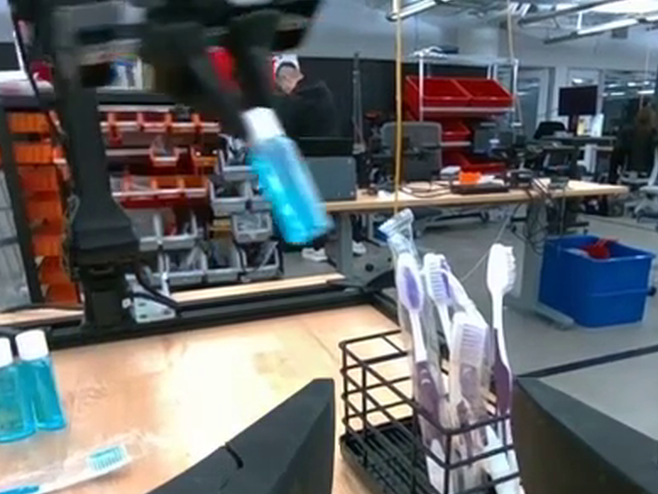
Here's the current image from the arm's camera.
What's the range from the camera to the basket at x=384, y=452 (m)? Roughly is fine. Tell me briefly.
Answer: Estimated at 0.43 m.
The basket at x=384, y=452: how far above or below the gripper axis, as the wrist camera sees it (m)? Roughly is fine. Tell me briefly.
Answer: 0.21 m down in the wrist view.
How far forward is the toothbrush at x=410, y=286, measured from the fingertips along where the gripper points (m)? Roughly is fine. Tell me briefly.
Answer: 0.18 m along the approach axis.
